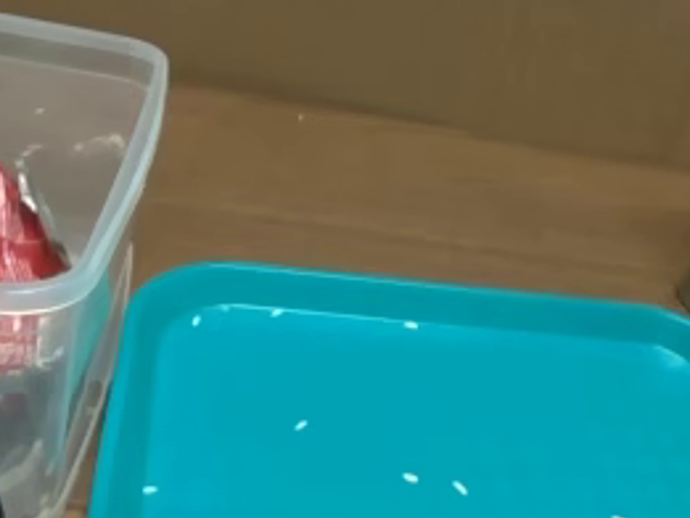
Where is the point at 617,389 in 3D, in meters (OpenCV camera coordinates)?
(0.130, 0.063, 0.401)

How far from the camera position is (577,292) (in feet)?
1.562

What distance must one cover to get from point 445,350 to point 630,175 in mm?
298

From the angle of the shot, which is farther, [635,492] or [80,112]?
[80,112]

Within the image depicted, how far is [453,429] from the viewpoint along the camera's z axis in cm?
35.5

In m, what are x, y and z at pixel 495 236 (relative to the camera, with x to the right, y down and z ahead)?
(0.090, -0.013, 0.511)

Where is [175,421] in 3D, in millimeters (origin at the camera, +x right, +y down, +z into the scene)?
(-64, 63, 330)

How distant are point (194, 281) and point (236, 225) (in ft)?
0.262

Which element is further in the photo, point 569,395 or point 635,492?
point 569,395

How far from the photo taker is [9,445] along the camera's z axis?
250 mm

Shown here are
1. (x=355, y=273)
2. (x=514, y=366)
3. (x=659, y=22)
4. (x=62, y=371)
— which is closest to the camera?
(x=62, y=371)

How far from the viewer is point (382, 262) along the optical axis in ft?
1.512

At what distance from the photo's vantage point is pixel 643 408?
39.2cm

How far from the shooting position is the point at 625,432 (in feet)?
1.229

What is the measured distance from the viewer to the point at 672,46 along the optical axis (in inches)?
23.76

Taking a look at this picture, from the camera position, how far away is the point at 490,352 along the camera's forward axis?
15.99 inches

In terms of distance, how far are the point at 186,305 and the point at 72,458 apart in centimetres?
11.0

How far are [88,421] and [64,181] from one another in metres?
0.127

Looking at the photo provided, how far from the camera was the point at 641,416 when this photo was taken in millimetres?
387

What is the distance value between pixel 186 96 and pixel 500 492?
37.0 centimetres

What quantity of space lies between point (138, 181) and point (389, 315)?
0.162 m

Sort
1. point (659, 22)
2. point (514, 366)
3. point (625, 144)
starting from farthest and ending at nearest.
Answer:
point (625, 144)
point (659, 22)
point (514, 366)

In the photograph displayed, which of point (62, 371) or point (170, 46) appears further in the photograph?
point (170, 46)
